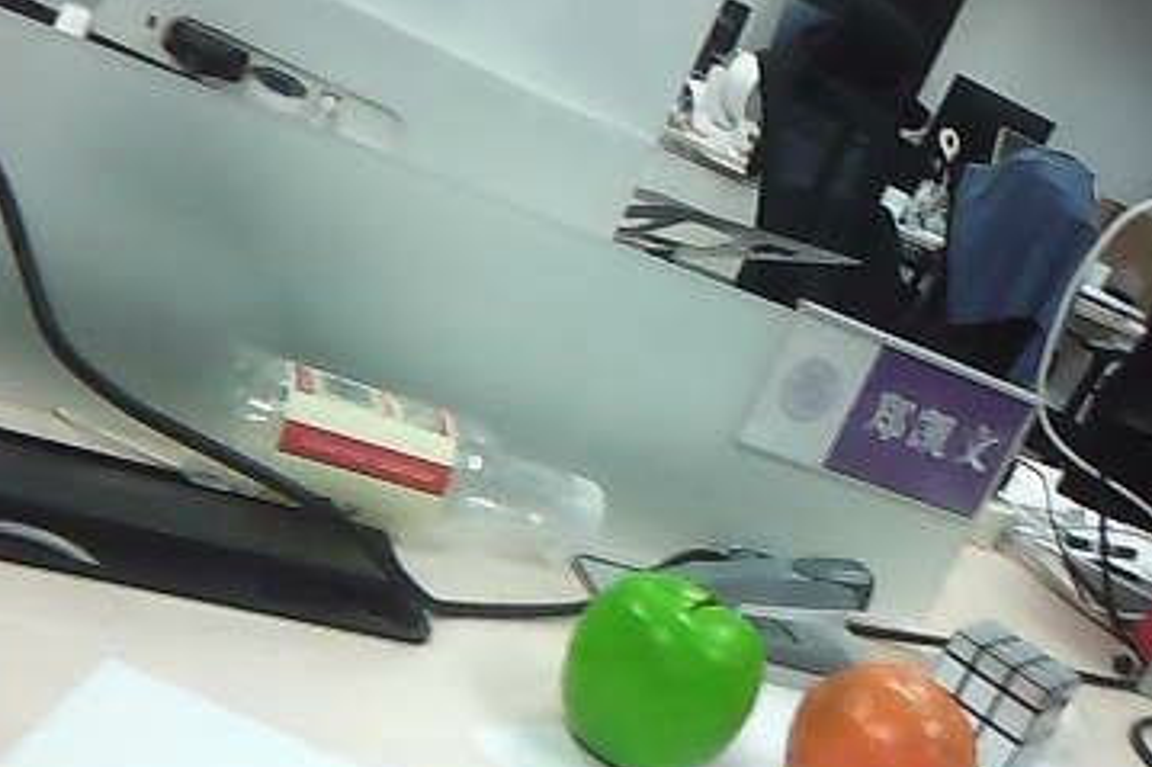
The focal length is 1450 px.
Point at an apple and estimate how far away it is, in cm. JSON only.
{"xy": [662, 675], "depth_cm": 56.0}
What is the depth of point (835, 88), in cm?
252.2
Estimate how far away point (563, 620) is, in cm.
70.3
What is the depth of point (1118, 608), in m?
1.16
